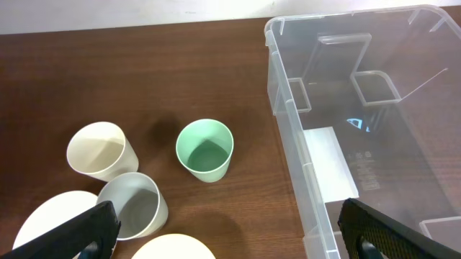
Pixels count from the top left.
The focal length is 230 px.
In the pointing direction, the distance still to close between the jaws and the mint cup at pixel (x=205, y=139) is 254 mm.
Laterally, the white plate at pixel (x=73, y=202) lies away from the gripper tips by 222 mm to the left.
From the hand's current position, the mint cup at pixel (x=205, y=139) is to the left.
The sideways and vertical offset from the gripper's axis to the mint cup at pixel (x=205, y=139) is 40 mm to the left and 104 mm down.
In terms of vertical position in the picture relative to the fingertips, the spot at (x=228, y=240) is further down.
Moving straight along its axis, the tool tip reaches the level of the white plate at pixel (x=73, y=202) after 178 mm.
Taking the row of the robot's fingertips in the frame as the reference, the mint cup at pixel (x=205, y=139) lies above it.
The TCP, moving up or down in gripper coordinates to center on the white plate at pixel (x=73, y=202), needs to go 164 mm down.
